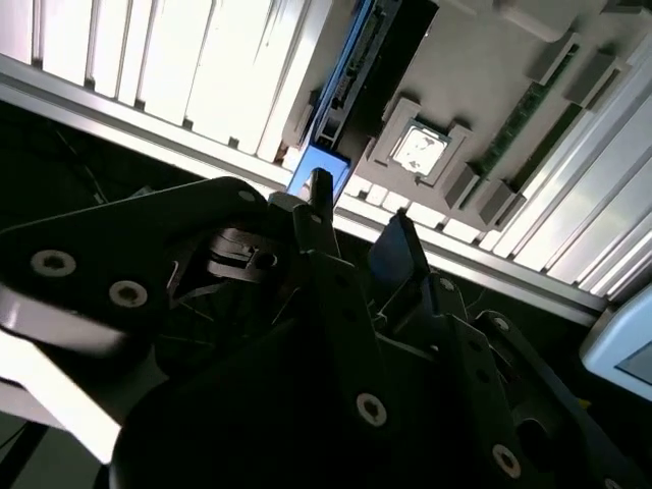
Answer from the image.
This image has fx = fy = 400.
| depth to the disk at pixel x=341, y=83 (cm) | 16.4 |
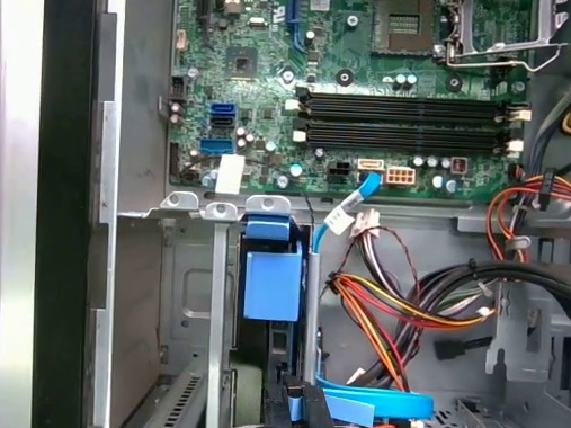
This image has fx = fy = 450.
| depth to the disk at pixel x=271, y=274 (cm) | 17.0 |
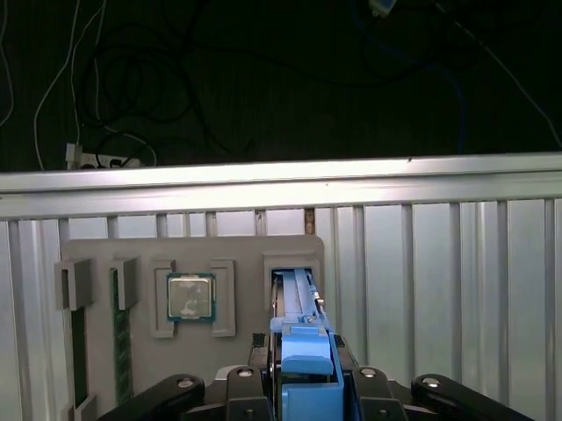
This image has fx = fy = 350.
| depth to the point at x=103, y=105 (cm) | 109.2 |
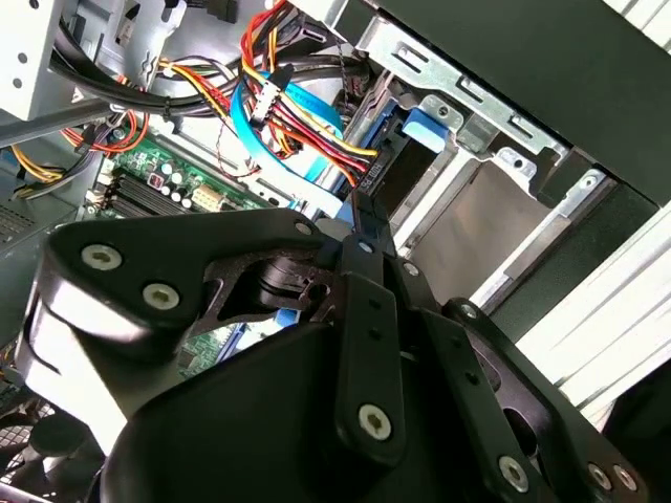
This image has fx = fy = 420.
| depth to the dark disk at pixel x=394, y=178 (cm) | 16.9 |
